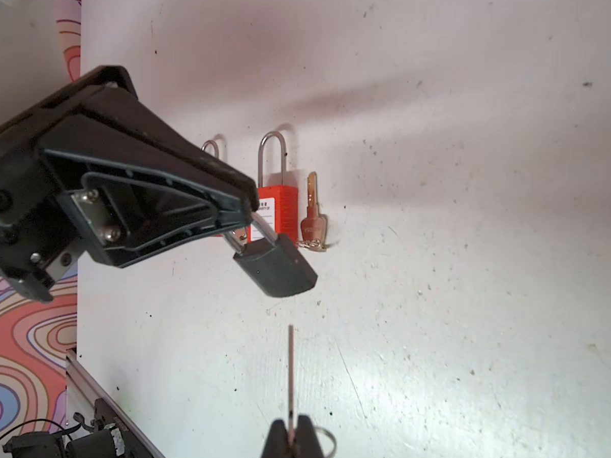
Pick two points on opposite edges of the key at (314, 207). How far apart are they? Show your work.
Real span ~ 5.2 cm
Edges: (312, 249), (316, 174)
Span in pixels = sqrt((316 - 312)**2 + (249 - 174)**2) = 75 px
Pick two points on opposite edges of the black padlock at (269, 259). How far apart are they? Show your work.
Real span ~ 2.7 cm
Edges: (250, 277), (291, 240)
Span in pixels = sqrt((291 - 250)**2 + (277 - 240)**2) = 55 px
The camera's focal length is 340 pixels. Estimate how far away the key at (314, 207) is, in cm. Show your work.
Distance from the camera = focal length * real span / span in pixels = 340 * 5.2 / 75 = 23.6 cm
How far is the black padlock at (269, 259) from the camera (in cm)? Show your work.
Distance from the camera = focal length * real span / span in pixels = 340 * 2.7 / 55 = 16.7 cm
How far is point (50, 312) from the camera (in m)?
0.70
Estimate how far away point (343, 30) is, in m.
0.23
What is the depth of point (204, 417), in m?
0.35
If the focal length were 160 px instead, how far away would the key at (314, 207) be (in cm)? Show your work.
Distance from the camera = focal length * real span / span in pixels = 160 * 5.2 / 75 = 11.1 cm
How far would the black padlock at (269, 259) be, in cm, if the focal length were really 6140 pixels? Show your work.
Distance from the camera = focal length * real span / span in pixels = 6140 * 2.7 / 55 = 301.4 cm
